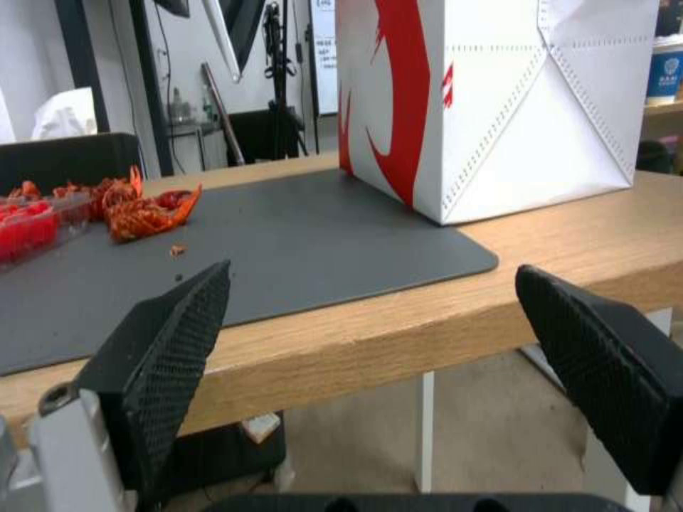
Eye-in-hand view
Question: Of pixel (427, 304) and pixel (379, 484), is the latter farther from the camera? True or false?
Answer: true

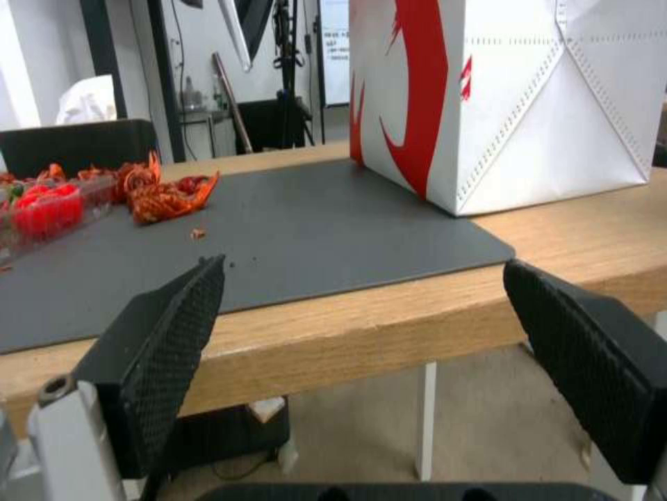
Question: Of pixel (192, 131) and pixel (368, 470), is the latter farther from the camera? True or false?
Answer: false

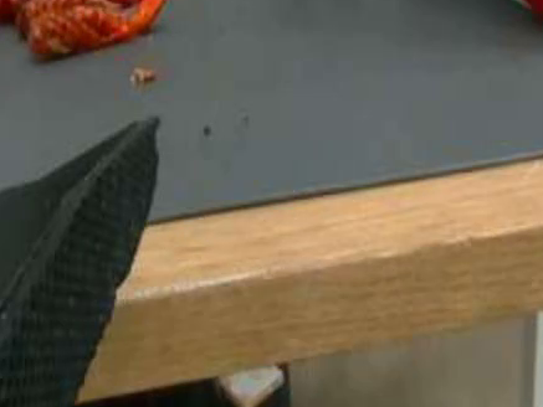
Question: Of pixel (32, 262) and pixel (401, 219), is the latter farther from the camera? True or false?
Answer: true

